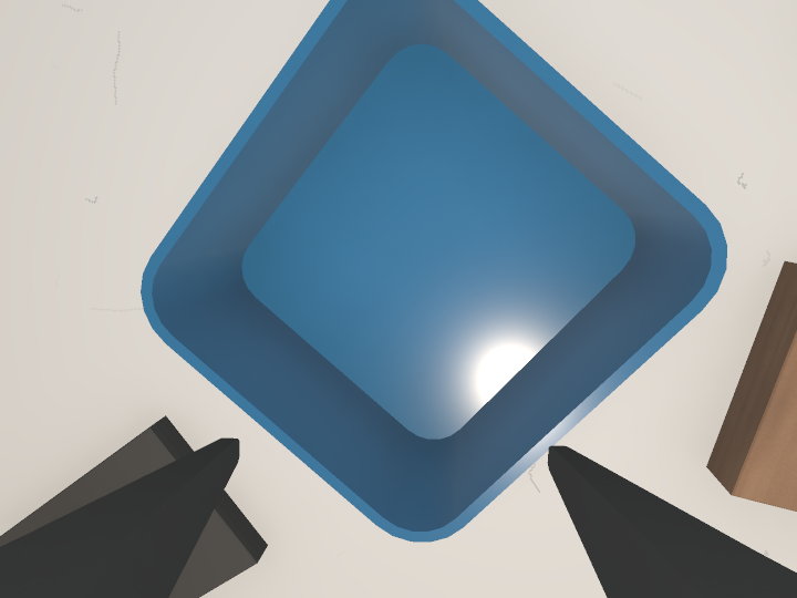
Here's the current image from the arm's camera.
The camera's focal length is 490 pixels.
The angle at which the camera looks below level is 76 degrees.
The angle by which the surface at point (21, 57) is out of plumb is 90 degrees.
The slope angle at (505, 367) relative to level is 0 degrees.
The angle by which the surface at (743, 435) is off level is 90 degrees.
